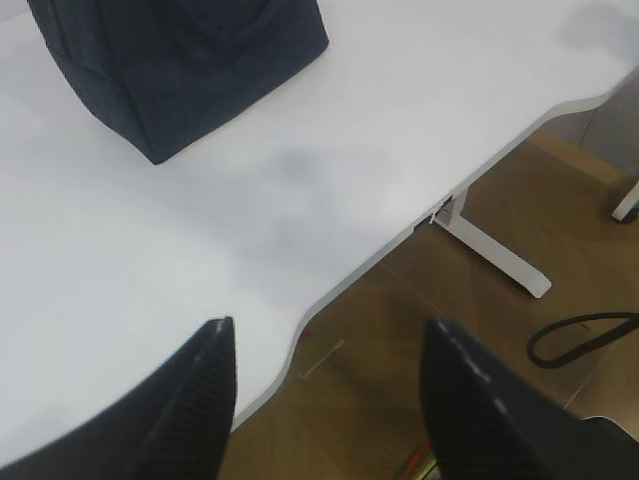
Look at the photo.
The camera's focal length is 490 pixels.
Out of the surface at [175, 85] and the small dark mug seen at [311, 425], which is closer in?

Can't see any small dark mug.

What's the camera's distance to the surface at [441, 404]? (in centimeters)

Around 10.2cm.

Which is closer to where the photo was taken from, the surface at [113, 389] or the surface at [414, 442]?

The surface at [113, 389].

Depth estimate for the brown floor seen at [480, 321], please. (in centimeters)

Around 103.9cm.

